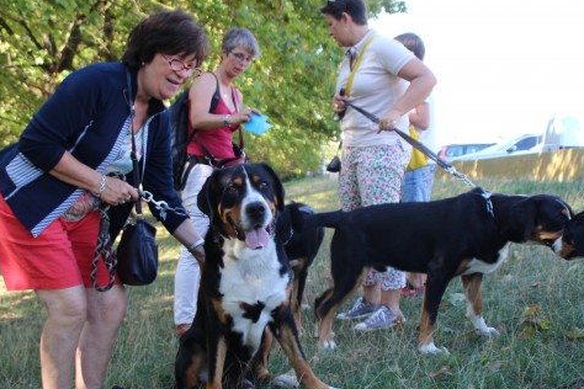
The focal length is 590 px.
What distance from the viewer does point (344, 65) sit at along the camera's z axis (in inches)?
204

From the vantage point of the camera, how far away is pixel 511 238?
450 centimetres

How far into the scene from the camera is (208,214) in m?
3.39

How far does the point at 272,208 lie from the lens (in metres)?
3.33

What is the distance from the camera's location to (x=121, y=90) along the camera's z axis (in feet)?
9.48

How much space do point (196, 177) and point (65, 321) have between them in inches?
77.7

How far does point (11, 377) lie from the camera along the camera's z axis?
4.44 meters

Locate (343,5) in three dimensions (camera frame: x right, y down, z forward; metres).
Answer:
(0.40, -1.49, 4.75)

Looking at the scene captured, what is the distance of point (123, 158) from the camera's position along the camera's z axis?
306 centimetres

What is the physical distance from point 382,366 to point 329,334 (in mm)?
858

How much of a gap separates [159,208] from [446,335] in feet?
8.19

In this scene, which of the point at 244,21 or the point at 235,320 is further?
the point at 244,21

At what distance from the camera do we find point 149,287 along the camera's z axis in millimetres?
8403

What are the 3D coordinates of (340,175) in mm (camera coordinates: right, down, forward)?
(441, -172, 5402)

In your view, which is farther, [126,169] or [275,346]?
[275,346]

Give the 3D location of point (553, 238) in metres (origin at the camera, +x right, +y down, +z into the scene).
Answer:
(1.97, 0.33, 4.50)

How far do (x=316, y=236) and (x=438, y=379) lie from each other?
1951 millimetres

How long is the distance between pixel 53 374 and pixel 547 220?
358cm

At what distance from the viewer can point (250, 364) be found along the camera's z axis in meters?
3.63

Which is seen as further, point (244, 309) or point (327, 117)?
point (327, 117)

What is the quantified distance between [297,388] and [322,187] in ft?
76.0

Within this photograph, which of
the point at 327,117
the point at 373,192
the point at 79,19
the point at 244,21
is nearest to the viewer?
the point at 373,192

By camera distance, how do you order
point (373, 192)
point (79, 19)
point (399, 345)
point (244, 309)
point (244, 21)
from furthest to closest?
point (79, 19)
point (244, 21)
point (373, 192)
point (399, 345)
point (244, 309)
